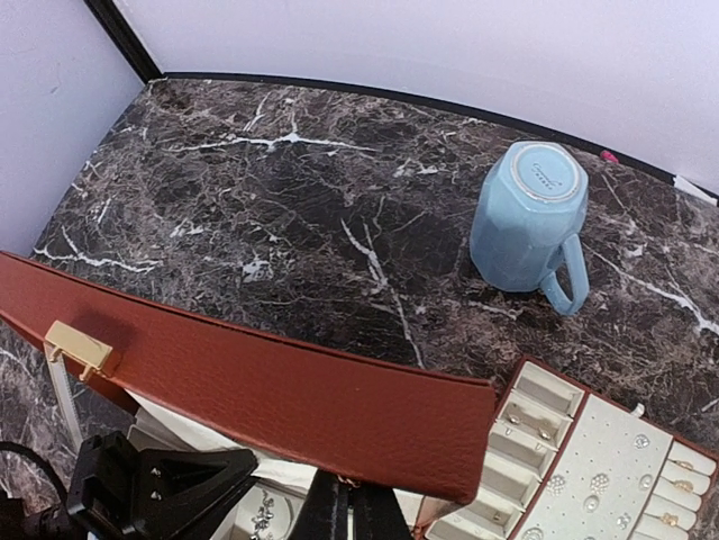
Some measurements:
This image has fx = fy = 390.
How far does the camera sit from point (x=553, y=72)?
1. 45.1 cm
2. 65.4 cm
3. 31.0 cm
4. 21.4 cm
3. 31.0 cm
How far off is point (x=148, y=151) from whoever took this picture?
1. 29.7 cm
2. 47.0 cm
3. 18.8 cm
2. 47.0 cm
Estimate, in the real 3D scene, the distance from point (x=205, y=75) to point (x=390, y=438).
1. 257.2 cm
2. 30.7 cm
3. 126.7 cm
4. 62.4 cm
4. 62.4 cm
